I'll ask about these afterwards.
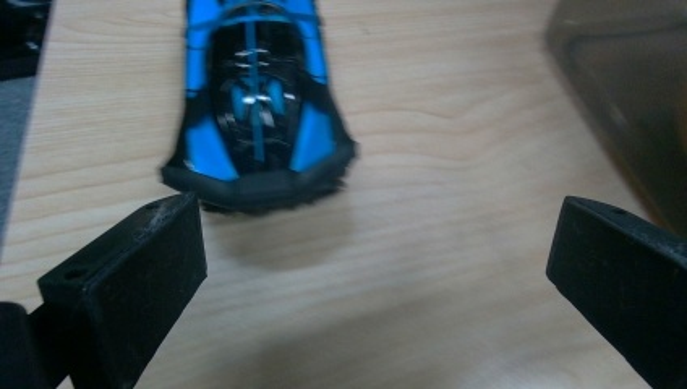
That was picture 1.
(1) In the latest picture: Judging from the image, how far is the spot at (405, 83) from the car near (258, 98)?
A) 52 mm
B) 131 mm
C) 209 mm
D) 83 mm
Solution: D) 83 mm
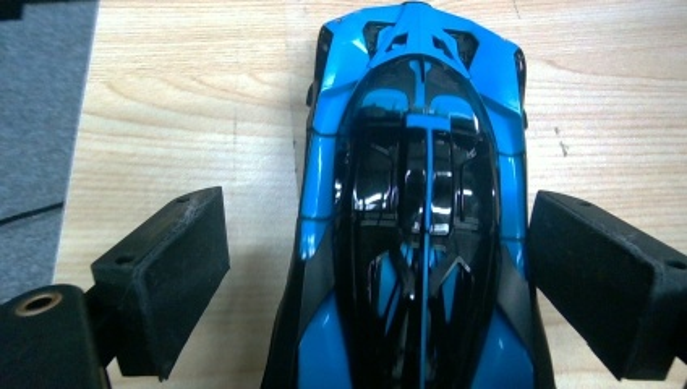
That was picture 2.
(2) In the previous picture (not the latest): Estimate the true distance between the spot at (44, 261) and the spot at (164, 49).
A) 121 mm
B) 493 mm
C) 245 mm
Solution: A) 121 mm
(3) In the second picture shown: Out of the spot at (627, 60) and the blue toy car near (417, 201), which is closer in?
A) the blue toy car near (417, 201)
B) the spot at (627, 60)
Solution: A) the blue toy car near (417, 201)
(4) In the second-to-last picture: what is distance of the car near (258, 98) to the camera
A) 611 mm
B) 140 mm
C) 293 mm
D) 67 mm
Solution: B) 140 mm
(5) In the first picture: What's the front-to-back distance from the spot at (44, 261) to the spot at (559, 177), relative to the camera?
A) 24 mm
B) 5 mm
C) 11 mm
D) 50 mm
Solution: A) 24 mm
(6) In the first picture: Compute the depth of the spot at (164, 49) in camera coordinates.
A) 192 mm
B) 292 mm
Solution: A) 192 mm
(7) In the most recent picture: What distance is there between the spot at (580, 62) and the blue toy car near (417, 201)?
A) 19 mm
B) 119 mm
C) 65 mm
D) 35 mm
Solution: B) 119 mm
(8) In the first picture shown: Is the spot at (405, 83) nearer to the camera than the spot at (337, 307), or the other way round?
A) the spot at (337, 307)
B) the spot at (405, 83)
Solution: A) the spot at (337, 307)
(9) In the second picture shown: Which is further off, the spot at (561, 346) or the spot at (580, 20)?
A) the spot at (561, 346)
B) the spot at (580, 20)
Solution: B) the spot at (580, 20)
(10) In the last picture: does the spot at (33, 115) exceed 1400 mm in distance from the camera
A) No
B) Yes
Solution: A) No
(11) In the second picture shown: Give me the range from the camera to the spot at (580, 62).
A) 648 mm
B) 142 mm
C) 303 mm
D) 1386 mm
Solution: B) 142 mm
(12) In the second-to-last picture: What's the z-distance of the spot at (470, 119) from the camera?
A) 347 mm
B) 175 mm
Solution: B) 175 mm
